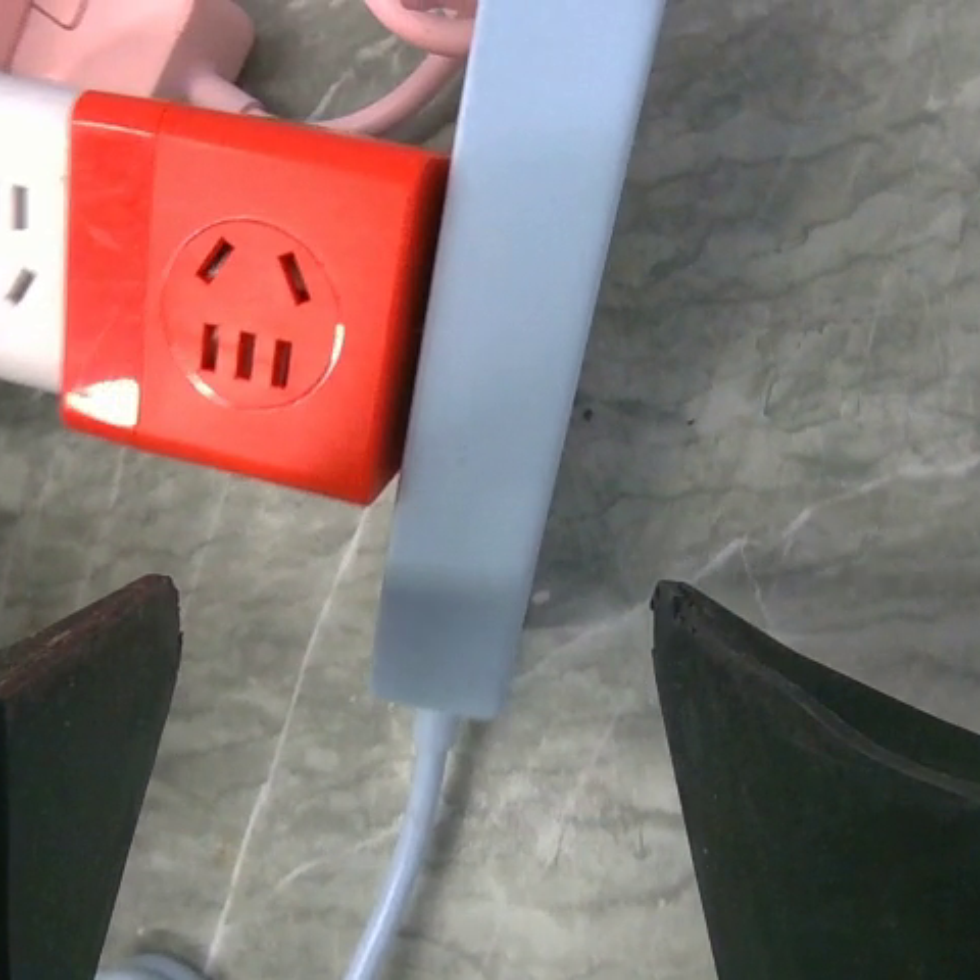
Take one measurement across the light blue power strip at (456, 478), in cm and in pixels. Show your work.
Physical size ≈ 2.6 cm
Edges: (403, 466), (550, 500)
Size in the image = sqrt((550 - 403)^2 + (500 - 466)^2) = 151 px
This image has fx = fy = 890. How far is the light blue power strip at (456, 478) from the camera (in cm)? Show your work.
Depth = focal length * physical size / size in the image = 890 * 2.6 / 151 = 15.3 cm
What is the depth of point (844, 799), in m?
0.076
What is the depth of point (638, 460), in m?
0.196
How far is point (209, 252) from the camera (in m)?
0.142
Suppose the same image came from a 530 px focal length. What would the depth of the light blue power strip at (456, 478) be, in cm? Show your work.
Depth = focal length * physical size / size in the image = 530 * 2.6 / 151 = 9.1 cm
